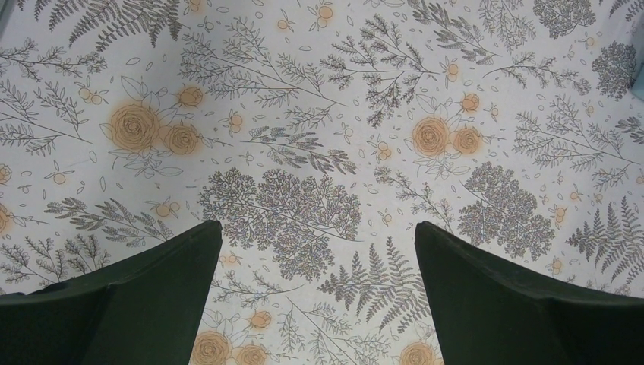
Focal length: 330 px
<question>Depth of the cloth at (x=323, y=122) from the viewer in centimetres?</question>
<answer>It's roughly 31.3 centimeters from the lens.</answer>
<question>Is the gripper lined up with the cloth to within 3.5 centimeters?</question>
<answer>No.</answer>
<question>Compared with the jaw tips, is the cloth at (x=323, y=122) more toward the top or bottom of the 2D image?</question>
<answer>The cloth at (x=323, y=122) is closer to the top edge than the jaw tips.</answer>
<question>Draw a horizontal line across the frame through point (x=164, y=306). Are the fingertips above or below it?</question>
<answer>In the frame, the fingertips are above point (x=164, y=306).</answer>
